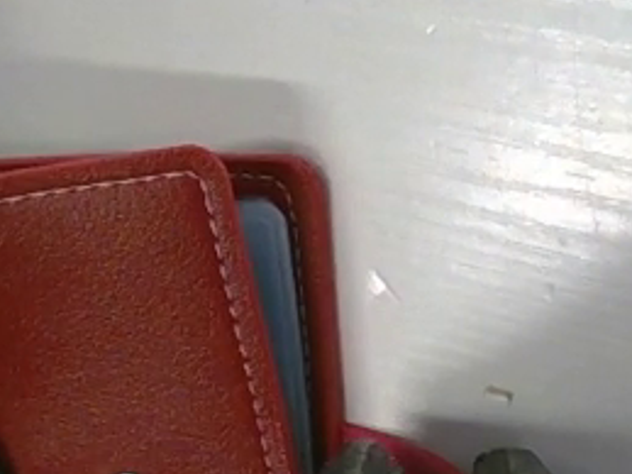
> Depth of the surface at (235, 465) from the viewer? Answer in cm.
15.3 centimetres
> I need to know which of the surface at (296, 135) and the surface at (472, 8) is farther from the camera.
The surface at (296, 135)
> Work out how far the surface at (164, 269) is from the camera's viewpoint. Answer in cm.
14.4 centimetres
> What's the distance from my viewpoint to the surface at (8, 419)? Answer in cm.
15.5 centimetres
